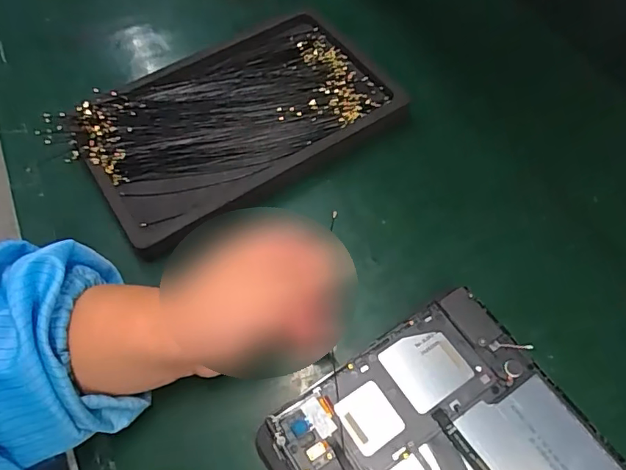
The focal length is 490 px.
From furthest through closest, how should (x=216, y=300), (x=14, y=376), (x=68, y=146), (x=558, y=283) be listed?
(x=68, y=146)
(x=558, y=283)
(x=216, y=300)
(x=14, y=376)

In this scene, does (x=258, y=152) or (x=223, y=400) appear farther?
(x=258, y=152)

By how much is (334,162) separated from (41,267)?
215 mm

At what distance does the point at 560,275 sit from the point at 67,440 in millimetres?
322

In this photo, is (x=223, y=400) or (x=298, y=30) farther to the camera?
(x=298, y=30)

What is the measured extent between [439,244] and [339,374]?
4.93 inches

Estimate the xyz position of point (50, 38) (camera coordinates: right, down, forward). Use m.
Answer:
(-0.264, -0.197, 0.495)

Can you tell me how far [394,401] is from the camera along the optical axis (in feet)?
0.928

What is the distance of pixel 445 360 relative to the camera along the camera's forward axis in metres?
0.292

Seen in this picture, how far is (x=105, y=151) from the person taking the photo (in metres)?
0.383

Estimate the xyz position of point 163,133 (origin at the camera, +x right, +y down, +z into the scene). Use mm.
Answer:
(-121, -82, 396)

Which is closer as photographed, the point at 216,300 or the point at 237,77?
the point at 216,300

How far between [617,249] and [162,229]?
328 millimetres

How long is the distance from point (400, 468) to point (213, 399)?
0.120 meters

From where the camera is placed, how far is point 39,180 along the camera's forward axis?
38.9 cm

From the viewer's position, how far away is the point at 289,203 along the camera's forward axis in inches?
14.70

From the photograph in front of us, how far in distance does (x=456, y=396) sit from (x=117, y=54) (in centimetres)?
42.8

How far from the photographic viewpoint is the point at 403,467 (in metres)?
0.265

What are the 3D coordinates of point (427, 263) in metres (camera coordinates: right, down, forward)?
(0.081, 0.020, 0.349)

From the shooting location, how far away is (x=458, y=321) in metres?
0.300

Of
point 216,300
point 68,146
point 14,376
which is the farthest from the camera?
point 68,146

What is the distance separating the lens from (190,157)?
389 millimetres

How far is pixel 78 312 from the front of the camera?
0.269 m
